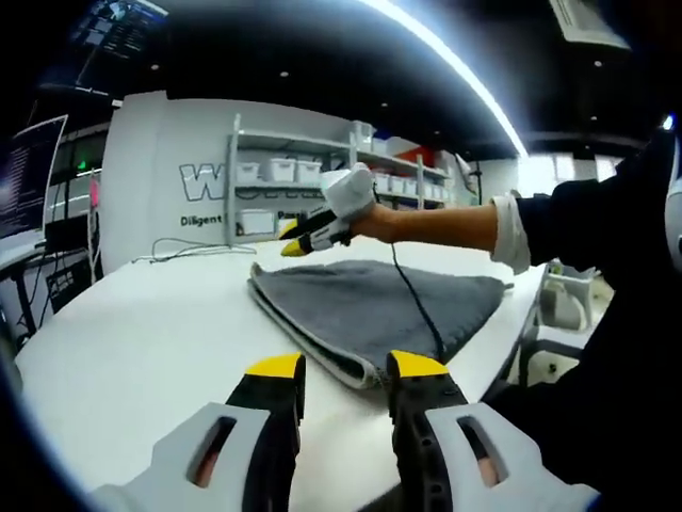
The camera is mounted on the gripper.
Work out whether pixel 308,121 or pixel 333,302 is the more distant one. Pixel 308,121.
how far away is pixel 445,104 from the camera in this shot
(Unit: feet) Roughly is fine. Approximately 10 ft.
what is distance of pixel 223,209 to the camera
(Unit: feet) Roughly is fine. Approximately 9 ft.
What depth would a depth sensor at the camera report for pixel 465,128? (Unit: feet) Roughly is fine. Approximately 13 ft.
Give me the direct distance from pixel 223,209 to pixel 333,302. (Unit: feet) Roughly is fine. Approximately 9 ft.
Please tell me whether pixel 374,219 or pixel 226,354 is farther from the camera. Pixel 374,219.
